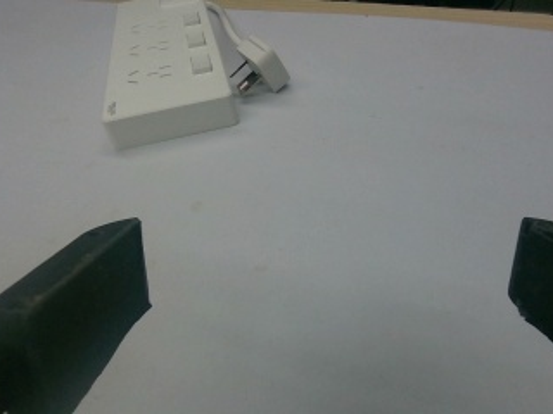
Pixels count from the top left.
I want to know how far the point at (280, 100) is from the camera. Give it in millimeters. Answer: Around 281 millimeters.
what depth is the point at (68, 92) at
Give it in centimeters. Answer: The camera is 32.0 centimeters from the point at (68, 92).
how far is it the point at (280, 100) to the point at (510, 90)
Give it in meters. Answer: roughly 0.168 meters
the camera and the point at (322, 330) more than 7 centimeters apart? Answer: yes
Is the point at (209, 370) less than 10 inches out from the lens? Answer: yes
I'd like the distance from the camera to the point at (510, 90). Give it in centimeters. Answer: Approximately 26.4 centimeters.
